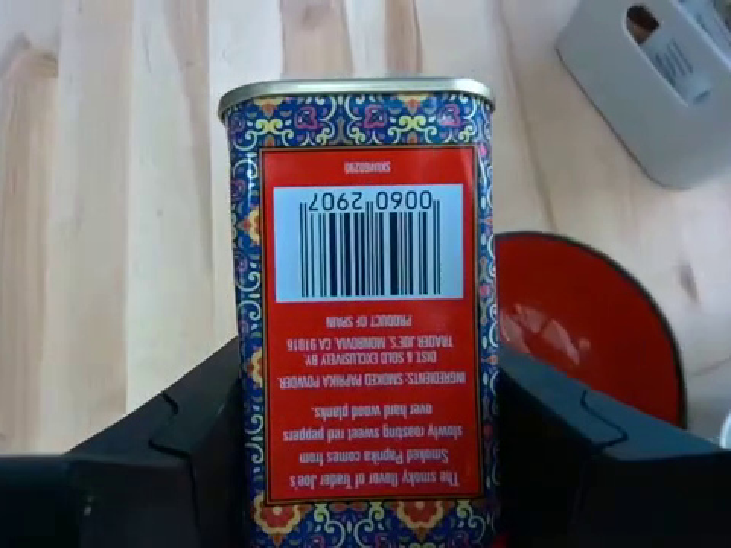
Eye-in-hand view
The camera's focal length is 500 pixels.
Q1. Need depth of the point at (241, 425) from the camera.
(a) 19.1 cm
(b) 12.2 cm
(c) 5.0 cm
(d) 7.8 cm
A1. d

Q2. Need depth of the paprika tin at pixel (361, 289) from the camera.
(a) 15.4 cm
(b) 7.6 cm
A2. b

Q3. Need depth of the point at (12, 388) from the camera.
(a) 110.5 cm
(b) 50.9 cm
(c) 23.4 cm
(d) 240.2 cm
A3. c

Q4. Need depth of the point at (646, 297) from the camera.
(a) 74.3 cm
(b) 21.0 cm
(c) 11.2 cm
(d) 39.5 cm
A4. b

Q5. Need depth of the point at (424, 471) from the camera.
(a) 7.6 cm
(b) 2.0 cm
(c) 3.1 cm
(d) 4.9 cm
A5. a

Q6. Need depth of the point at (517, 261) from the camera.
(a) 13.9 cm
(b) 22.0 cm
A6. b

